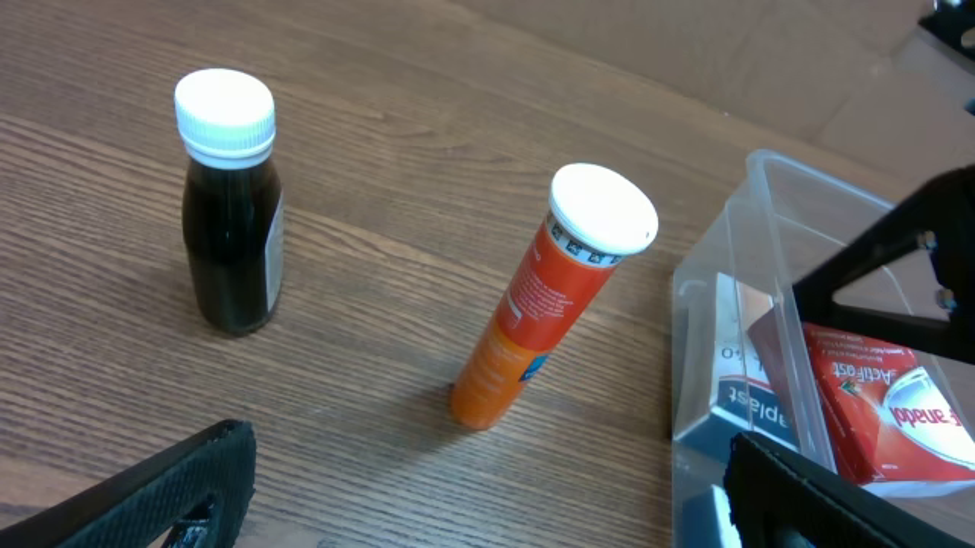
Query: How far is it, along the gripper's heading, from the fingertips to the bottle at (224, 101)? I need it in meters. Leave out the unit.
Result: 0.095
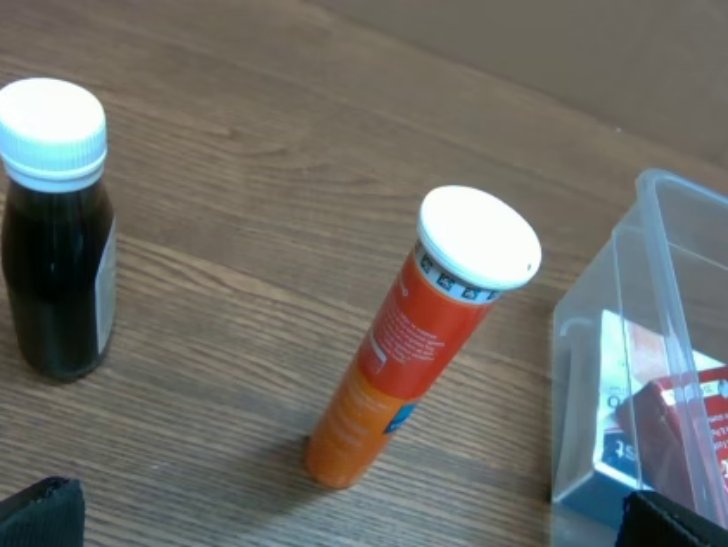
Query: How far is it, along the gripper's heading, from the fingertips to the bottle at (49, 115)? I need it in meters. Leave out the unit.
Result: 0.095
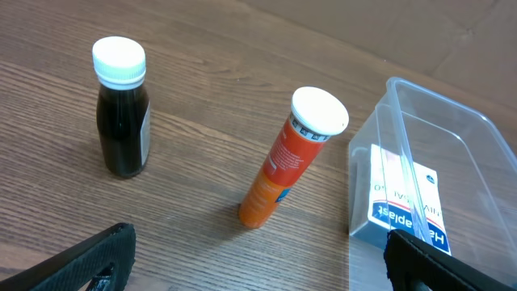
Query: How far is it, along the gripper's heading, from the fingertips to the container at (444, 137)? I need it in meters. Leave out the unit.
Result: 0.223
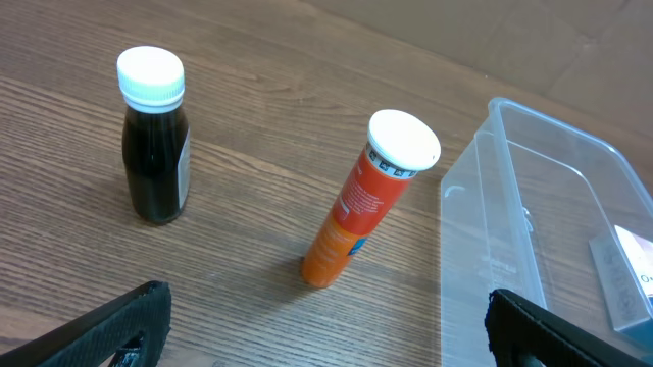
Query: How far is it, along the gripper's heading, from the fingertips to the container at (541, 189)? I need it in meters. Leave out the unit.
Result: 0.242
